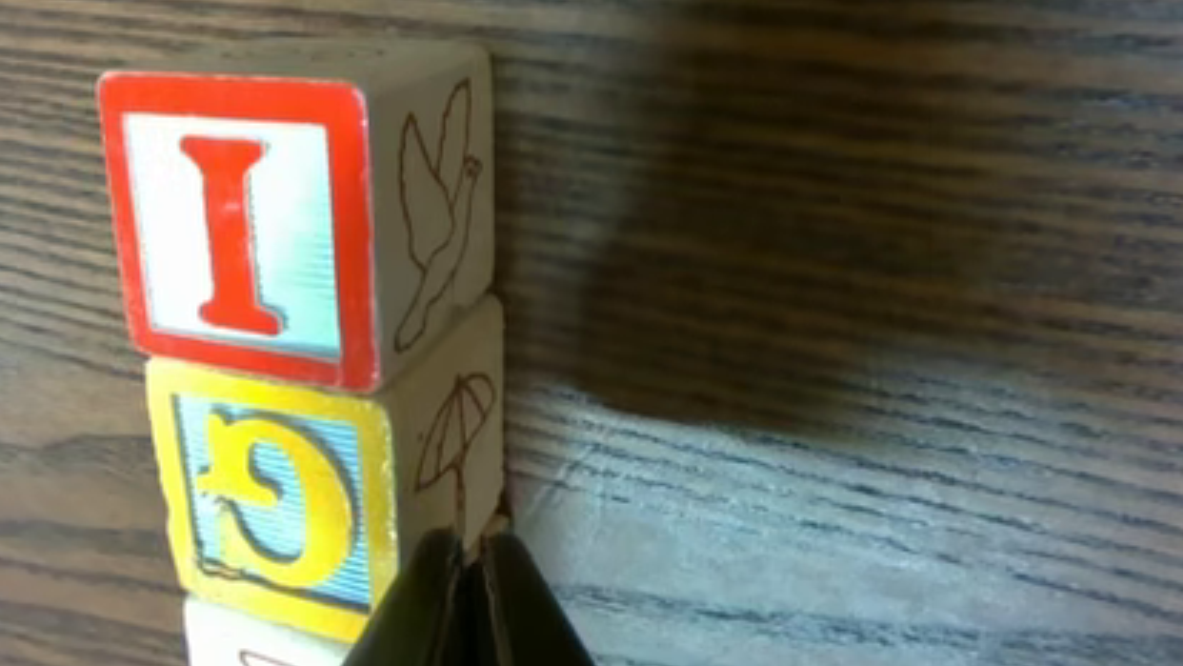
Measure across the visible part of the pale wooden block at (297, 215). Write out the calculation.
Physical span ~ 4.0 cm
Edge pixels: (115, 215), (492, 215)
Span in the image = 492 - 115 = 377 px
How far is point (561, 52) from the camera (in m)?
0.102
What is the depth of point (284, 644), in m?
0.103
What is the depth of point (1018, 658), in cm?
10.2
